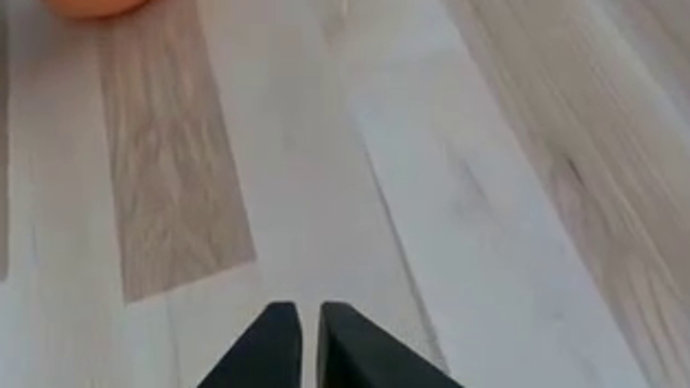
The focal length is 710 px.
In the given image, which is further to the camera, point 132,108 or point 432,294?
point 132,108

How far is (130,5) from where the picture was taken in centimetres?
29.6

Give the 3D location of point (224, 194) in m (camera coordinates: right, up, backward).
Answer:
(-0.041, 0.000, -0.239)

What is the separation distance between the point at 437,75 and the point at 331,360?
0.174 m

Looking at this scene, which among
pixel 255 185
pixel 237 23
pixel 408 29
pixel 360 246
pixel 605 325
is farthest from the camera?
pixel 237 23

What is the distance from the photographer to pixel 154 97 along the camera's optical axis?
27.0 cm

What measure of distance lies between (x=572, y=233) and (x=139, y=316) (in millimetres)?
132

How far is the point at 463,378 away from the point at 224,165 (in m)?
0.108

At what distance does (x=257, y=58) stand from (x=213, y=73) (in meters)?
0.018

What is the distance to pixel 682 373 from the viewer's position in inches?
7.20

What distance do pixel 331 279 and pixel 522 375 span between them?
0.059 meters

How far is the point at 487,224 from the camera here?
0.702ft

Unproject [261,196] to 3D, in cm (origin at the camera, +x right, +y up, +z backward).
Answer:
(-2.8, -0.1, -23.5)

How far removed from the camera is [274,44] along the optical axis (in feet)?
0.890

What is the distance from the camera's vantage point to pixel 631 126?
22.2 centimetres

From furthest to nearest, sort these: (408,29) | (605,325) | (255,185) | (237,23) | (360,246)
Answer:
1. (237,23)
2. (408,29)
3. (255,185)
4. (360,246)
5. (605,325)

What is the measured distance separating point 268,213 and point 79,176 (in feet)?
0.261

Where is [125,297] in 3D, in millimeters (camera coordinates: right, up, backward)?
(-72, -34, -224)

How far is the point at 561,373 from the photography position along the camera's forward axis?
188mm

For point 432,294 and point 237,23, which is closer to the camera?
point 432,294

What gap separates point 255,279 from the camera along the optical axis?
219 mm

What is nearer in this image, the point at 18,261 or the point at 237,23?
the point at 18,261

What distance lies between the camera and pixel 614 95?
22.9cm
